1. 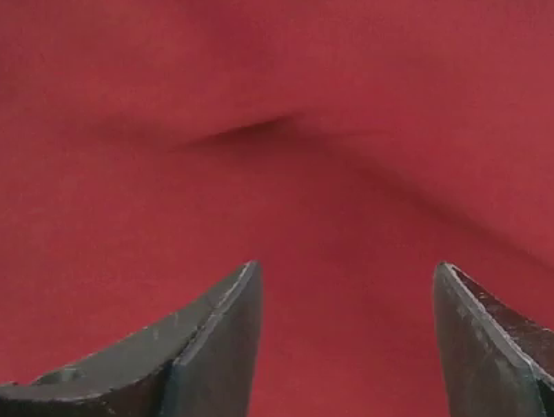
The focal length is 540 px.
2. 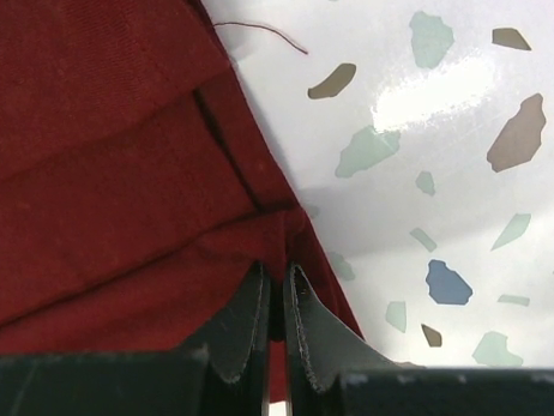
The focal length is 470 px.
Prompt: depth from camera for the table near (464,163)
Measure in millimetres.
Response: 134

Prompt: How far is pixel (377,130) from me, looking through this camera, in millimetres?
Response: 131

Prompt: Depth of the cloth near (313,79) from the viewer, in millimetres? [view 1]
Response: 232

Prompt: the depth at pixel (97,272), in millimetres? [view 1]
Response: 268

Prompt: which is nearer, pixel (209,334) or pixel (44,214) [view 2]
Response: pixel (209,334)

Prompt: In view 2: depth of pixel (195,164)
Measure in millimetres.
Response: 137

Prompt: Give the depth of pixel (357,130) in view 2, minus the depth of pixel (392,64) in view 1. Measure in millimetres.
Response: -91

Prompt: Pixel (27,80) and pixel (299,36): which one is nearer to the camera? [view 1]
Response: pixel (299,36)

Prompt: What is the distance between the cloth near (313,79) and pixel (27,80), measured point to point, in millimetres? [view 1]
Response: 137

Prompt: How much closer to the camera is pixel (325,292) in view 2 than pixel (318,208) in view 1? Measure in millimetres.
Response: 83

